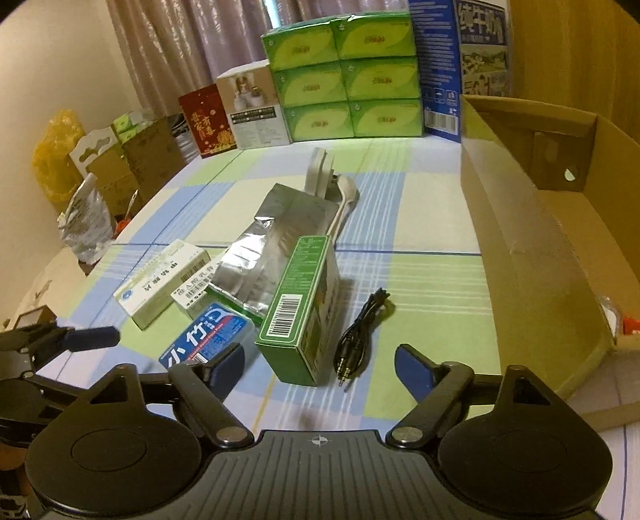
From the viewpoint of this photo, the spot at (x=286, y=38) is 40cm away.
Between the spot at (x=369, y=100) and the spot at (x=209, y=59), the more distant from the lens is the spot at (x=209, y=59).
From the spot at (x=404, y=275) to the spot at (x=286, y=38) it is 46cm.
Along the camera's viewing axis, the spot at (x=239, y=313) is 25cm out.
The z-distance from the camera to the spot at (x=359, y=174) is 44cm.
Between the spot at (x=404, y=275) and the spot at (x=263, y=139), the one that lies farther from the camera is the spot at (x=263, y=139).
